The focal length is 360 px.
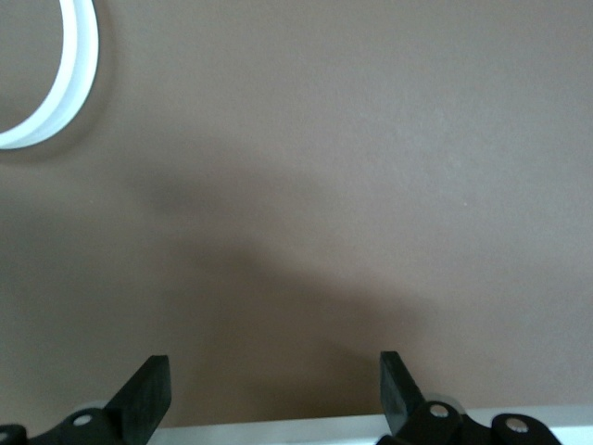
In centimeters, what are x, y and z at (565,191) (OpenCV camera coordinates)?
(18.9, -2.5, 25.3)

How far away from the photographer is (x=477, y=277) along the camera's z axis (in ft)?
0.88

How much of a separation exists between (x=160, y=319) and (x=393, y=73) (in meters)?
0.25

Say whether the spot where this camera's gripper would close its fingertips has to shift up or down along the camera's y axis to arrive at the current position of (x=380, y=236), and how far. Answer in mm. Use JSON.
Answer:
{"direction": "up", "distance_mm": 55}

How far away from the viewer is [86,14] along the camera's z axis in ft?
0.74

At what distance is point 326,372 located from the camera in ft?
0.94

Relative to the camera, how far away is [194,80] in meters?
0.24

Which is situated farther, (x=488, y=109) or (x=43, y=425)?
(x=43, y=425)

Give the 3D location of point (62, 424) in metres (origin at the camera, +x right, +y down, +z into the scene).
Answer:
(-0.068, 0.057, 0.103)

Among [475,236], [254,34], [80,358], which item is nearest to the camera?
[254,34]

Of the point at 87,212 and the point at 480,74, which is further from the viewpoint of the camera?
the point at 87,212

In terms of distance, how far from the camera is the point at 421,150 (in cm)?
24.9

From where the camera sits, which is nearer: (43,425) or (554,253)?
(554,253)

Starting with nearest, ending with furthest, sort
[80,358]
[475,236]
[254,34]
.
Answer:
[254,34]
[475,236]
[80,358]

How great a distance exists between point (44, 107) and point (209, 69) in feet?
0.35

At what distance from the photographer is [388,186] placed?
0.26 metres

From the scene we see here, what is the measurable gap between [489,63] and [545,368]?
23.6 centimetres

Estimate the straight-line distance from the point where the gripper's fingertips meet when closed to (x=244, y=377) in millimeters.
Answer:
143

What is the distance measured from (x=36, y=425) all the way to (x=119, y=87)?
289mm

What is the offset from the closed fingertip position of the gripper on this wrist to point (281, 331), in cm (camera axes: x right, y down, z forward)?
(-0.4, 2.0, 11.6)

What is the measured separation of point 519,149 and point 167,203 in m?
0.25

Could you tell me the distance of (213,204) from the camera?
10.24 inches

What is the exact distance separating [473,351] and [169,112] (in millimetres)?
290

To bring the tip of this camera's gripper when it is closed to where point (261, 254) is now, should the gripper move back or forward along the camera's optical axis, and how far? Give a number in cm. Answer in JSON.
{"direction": "forward", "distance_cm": 10.3}

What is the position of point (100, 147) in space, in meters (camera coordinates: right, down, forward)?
(-0.141, -0.056, 0.253)

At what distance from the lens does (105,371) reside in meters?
0.29

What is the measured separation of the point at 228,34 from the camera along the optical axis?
23.6cm
